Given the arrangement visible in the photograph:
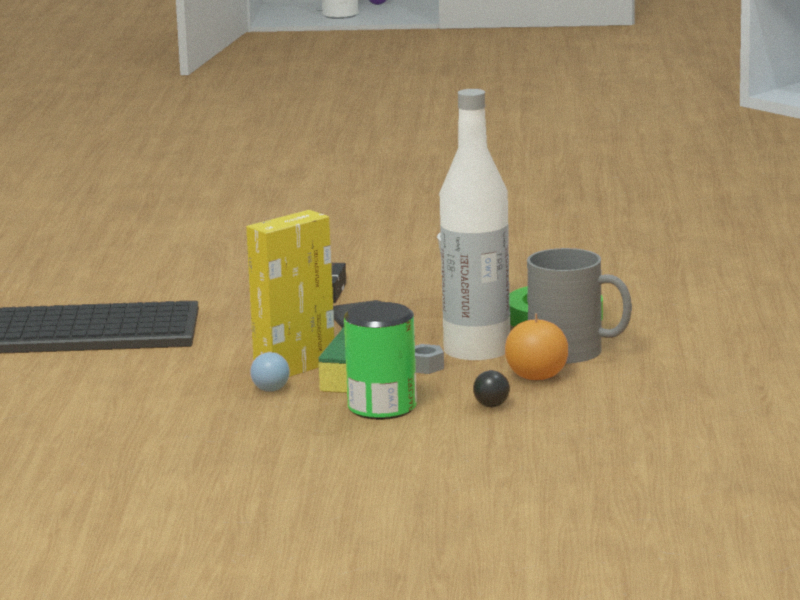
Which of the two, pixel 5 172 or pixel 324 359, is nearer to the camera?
pixel 324 359

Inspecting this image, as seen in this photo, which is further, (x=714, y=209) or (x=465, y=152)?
(x=714, y=209)

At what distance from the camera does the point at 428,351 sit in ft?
8.951

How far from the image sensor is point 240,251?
10.344ft

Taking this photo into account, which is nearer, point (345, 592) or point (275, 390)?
point (345, 592)

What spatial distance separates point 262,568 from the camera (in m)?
2.233

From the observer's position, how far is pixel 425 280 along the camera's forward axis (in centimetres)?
301.6

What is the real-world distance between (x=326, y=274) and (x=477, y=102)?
0.836 ft

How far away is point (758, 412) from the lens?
2.562 meters

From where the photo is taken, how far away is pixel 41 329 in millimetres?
2834

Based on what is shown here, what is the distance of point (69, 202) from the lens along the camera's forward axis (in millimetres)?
3393

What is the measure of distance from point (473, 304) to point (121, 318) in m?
0.435

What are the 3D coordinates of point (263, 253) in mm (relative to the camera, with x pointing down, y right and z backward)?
(-51, -149, -2650)

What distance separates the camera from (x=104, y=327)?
284.1 centimetres

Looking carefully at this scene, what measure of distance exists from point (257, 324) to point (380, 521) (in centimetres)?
43.3

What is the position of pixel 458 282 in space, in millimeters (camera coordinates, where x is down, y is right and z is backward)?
(-20, 65, -2716)

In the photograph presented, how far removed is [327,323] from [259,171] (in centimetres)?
82.8
